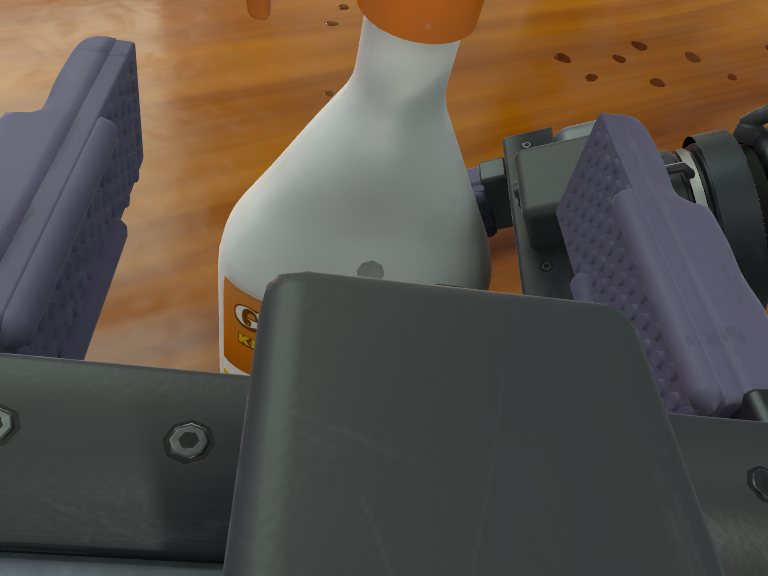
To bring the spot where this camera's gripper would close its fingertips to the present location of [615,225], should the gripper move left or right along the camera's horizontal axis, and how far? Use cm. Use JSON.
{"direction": "right", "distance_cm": 4.8}

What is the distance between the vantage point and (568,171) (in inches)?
9.33

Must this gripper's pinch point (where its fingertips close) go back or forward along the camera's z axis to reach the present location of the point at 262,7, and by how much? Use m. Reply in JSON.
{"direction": "forward", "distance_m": 0.028}

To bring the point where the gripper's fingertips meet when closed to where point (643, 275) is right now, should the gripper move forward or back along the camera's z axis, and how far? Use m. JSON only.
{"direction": "back", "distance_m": 0.035}

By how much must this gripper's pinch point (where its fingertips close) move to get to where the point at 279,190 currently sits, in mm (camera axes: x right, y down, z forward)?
(-30, 1, 78)

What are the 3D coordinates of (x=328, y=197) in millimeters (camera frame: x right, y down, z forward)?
(-17, -28, 223)

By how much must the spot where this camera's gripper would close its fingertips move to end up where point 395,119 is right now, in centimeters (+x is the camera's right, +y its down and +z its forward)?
(0.7, -1.5, 4.8)

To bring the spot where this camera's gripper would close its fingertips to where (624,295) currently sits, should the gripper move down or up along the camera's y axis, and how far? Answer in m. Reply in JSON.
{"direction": "down", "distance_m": 0.035}

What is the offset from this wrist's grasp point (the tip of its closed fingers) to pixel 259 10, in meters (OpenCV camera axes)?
(-0.028, -0.038, 0.029)

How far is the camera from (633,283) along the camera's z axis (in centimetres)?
12.8

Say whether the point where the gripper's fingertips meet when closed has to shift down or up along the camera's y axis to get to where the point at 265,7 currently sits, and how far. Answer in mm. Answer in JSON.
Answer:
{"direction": "up", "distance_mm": 39}

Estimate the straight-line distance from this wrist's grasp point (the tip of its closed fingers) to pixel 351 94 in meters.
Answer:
0.058

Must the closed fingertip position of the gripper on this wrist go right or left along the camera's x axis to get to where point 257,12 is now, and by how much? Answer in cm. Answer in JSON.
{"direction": "left", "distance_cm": 2.9}

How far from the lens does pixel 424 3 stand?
0.171 m

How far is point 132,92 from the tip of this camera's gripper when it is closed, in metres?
0.048

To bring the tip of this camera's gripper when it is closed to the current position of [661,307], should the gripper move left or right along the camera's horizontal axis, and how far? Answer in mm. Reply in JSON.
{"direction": "right", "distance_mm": 48}

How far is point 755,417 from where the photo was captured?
97 millimetres
